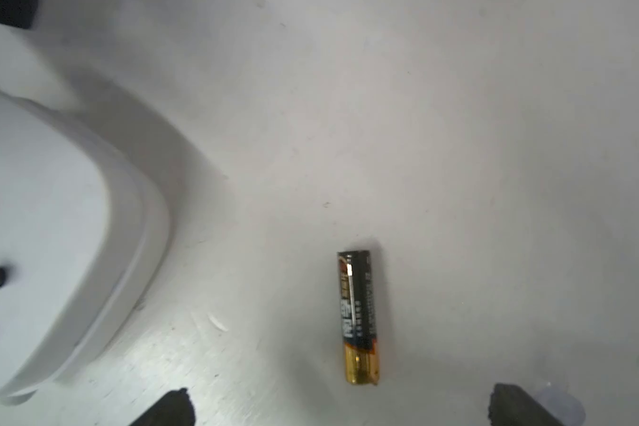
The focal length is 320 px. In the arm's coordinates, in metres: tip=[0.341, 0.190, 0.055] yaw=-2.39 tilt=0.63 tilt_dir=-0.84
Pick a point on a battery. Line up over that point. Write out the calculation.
Battery: pixel (359, 315)
Where the gripper would land: (317, 356)
Gap right in the image ≈ 0.016 m
Gap up in the image ≈ 0.017 m
Image right, in the arm's axes = (cos(yaw), sin(yaw)) = (cos(-2.39), sin(-2.39)) = (-0.731, -0.683)
Image up, in the arm's axes = (-sin(yaw), cos(yaw)) = (0.683, -0.731)
Move = gap right × image right + gap up × image up = 0.016 × (-0.731, -0.683) + 0.017 × (0.683, -0.731) = (0.000, -0.023) m
Target = tip + move = (0.341, 0.190) + (0.000, -0.023) = (0.341, 0.167) m
Distance to move = √(0.000² + (-0.023)²) = 0.023 m
Lined up already (within 0.02 m)? 0.023 ≥ 0.02, so no
